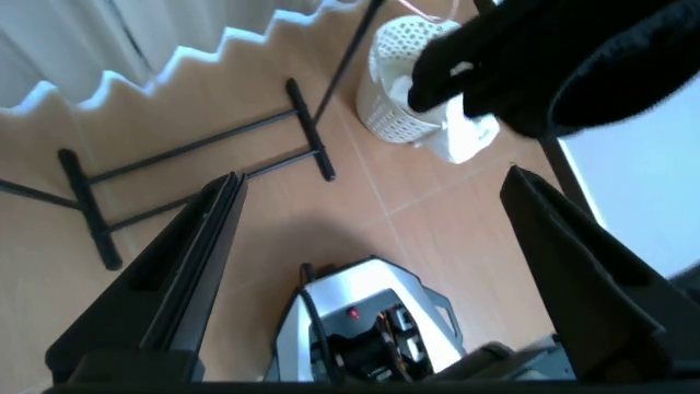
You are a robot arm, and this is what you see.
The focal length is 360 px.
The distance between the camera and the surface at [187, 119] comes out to 1.20 m.
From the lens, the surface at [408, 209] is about 1.37 m away.
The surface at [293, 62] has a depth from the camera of 1.33 m.
